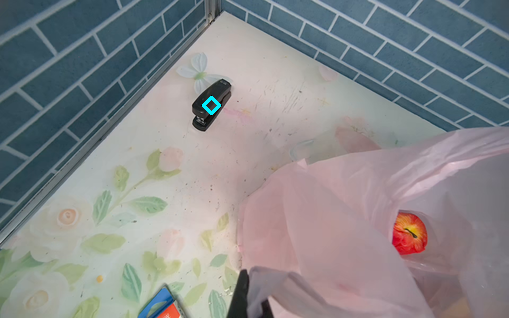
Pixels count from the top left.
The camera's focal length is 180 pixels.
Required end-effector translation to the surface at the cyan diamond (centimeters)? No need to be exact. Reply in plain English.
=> About 6 cm to the left, 5 cm up and 28 cm forward.
